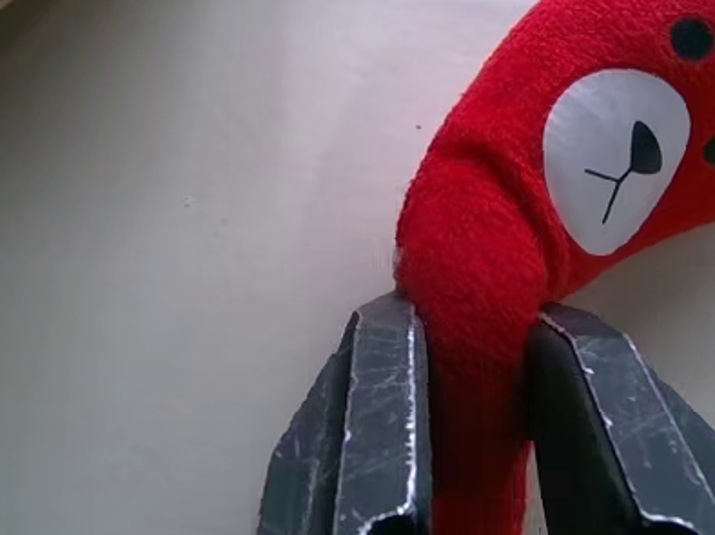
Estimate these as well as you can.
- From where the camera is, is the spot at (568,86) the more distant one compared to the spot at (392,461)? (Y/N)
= Y
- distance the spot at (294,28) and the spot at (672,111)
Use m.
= 0.086
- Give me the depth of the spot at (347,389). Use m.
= 0.073
